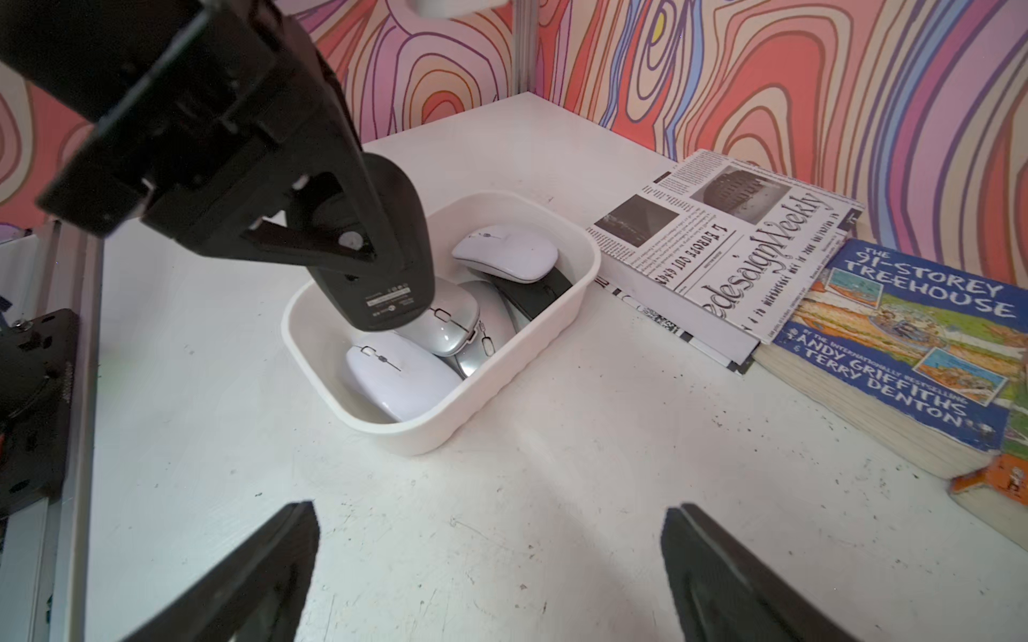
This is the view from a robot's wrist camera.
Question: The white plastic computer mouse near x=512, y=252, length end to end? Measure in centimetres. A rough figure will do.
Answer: 10

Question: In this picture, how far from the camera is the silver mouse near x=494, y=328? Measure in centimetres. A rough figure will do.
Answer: 31

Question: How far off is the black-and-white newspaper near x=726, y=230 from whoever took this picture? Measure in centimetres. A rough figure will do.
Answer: 36

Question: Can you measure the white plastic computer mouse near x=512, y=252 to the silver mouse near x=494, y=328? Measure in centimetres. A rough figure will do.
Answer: 8

